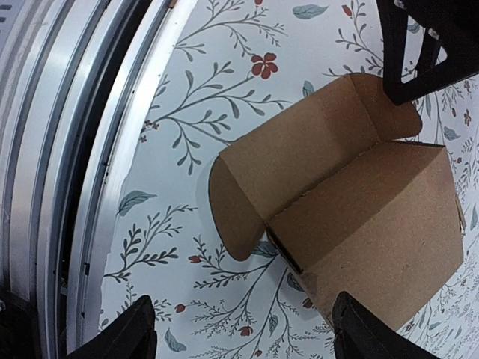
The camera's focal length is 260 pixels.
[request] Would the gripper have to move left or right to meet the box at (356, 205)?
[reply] right
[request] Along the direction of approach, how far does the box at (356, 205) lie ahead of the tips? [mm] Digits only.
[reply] 43
